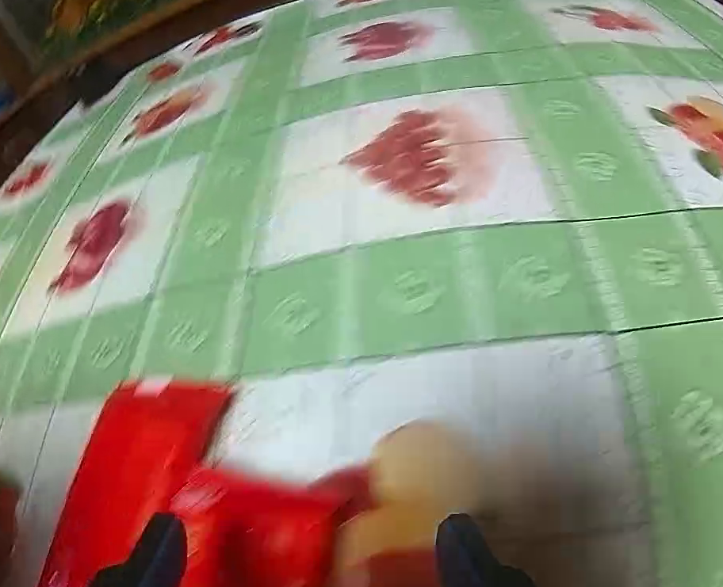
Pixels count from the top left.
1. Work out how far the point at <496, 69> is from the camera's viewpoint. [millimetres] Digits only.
298
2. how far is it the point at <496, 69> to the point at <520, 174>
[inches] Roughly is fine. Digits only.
5
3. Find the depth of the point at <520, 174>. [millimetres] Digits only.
220
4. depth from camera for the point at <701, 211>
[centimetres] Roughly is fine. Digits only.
18
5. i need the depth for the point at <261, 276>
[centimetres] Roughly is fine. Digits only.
22
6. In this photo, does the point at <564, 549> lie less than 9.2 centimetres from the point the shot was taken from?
No
